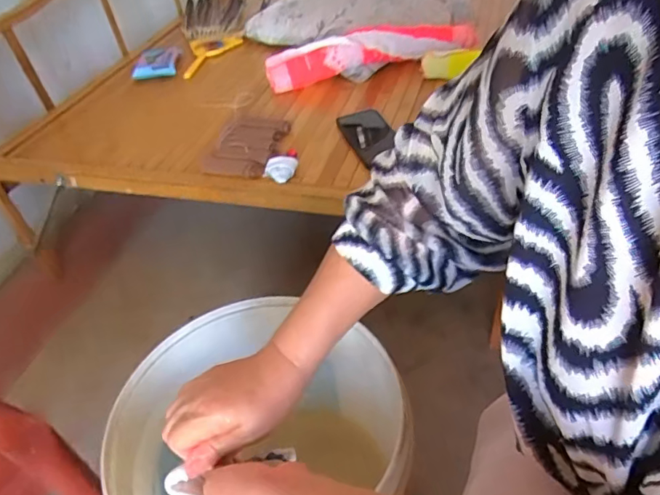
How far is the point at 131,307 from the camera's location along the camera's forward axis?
1045mm

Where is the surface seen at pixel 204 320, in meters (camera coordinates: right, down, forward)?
(-0.141, 0.082, 0.575)

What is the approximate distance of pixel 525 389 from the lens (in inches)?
11.33

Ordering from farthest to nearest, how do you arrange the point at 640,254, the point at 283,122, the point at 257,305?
the point at 283,122
the point at 257,305
the point at 640,254

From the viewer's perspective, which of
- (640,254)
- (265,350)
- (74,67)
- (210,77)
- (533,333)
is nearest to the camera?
(640,254)

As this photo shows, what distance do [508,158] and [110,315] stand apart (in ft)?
3.023

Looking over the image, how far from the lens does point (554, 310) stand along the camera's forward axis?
25.7cm

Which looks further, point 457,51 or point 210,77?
point 210,77

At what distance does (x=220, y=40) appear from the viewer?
1290 millimetres

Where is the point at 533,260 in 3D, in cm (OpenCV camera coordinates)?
(10.7, 0.7, 26.0)

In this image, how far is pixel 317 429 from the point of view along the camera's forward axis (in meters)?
0.639

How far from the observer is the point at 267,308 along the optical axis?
1.962 feet

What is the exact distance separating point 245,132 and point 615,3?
754mm

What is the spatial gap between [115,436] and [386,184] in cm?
35.0

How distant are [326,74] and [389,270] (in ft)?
2.454

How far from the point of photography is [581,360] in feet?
0.762

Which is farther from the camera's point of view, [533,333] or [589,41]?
[533,333]

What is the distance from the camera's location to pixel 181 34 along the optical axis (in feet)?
4.383

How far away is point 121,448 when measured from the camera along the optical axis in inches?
19.23

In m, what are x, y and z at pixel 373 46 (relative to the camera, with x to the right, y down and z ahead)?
(0.088, -0.405, 1.020)

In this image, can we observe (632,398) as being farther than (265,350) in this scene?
No

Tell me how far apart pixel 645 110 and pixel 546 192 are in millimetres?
63

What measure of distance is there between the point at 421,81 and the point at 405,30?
133 mm
